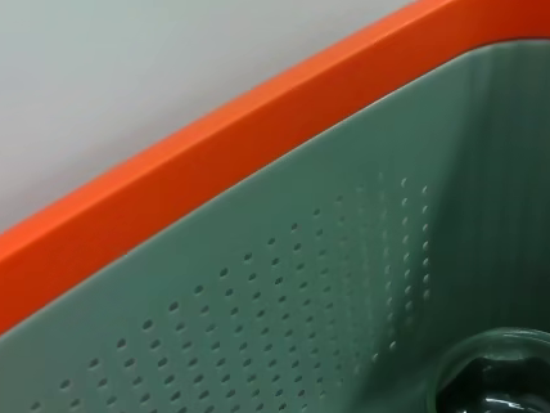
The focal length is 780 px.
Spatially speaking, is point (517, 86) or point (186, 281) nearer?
point (186, 281)

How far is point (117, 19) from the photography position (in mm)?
223

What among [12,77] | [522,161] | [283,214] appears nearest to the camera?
[12,77]

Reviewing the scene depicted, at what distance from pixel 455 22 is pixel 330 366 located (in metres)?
0.142

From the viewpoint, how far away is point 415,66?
260 mm

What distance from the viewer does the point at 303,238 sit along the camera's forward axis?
26.3cm

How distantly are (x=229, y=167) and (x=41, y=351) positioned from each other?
7.2 centimetres

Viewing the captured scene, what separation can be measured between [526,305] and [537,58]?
120 millimetres

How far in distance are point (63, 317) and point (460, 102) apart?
156 millimetres

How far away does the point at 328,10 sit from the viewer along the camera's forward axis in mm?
268

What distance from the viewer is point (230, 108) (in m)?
0.224

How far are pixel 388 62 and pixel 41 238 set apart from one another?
12.2 centimetres

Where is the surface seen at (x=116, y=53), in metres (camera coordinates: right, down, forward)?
(-0.045, -0.044, 0.228)

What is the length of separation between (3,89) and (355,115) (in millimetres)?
106

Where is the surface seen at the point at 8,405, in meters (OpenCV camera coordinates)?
(-0.072, 0.054, 0.212)

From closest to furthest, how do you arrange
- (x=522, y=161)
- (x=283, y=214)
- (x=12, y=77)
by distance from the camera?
(x=12, y=77) < (x=283, y=214) < (x=522, y=161)

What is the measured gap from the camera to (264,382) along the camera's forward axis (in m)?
0.292

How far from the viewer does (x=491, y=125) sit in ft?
0.955

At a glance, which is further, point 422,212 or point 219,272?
point 422,212

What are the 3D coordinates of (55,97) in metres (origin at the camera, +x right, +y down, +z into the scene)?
(-0.061, -0.031, 0.223)

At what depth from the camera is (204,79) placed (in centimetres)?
25.1

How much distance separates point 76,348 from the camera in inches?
8.59
